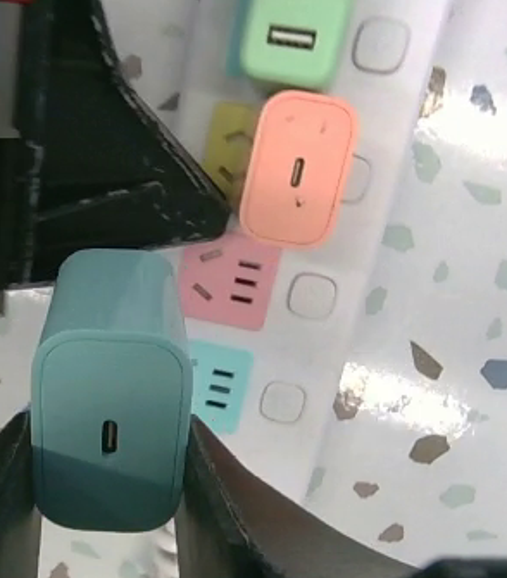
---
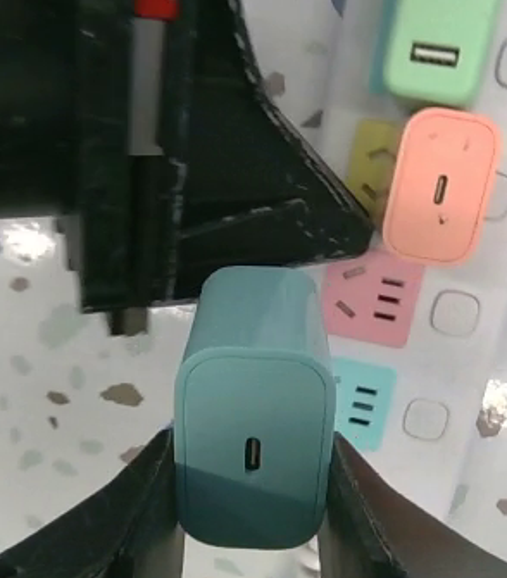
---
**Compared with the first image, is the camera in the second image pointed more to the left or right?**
left

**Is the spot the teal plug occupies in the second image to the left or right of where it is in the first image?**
right

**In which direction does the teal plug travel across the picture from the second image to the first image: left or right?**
left

